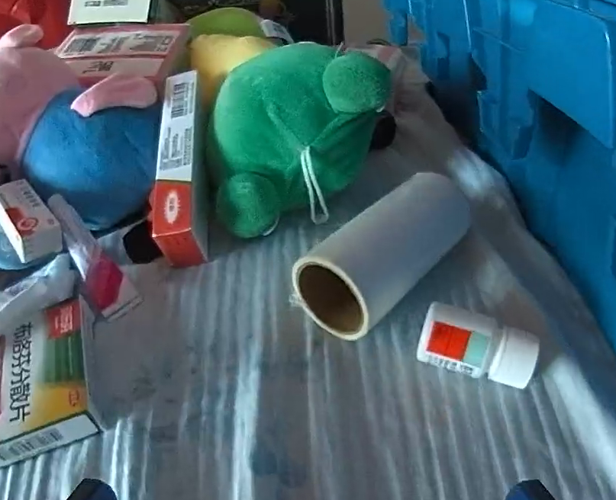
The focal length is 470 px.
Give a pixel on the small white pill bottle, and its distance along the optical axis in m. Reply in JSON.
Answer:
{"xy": [478, 346], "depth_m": 0.185}

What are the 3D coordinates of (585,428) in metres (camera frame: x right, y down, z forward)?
(0.115, 0.068, 0.160)

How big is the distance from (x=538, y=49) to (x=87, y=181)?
0.821ft

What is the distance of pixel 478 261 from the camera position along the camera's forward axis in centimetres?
24.8

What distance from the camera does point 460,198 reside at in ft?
0.800

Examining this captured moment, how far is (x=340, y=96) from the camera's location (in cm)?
25.4

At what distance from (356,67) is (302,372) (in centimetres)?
16.4

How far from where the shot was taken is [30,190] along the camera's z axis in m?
0.257

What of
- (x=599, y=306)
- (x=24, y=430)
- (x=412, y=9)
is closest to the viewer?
(x=24, y=430)

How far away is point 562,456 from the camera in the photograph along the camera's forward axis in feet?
0.500

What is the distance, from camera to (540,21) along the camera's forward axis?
0.476 ft

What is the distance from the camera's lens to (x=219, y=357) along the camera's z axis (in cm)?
20.9

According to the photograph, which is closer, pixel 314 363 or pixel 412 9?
pixel 314 363

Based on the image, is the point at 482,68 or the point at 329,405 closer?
the point at 329,405

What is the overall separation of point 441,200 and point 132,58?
9.89 inches

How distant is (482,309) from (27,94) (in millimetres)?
296

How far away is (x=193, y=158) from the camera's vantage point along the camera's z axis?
0.266 m

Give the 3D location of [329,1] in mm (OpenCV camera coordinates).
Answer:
(23, -280, 477)
